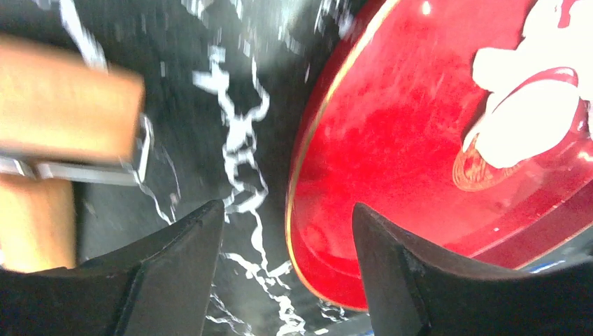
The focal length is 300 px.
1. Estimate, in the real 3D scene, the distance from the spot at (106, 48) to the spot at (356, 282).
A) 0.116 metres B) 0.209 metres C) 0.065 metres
B) 0.209 metres
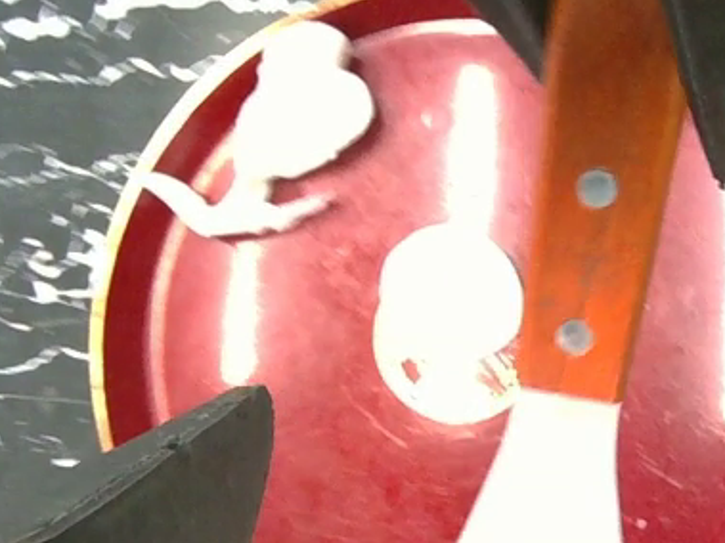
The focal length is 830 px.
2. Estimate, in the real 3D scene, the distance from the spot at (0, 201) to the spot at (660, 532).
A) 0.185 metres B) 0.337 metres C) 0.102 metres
B) 0.337 metres
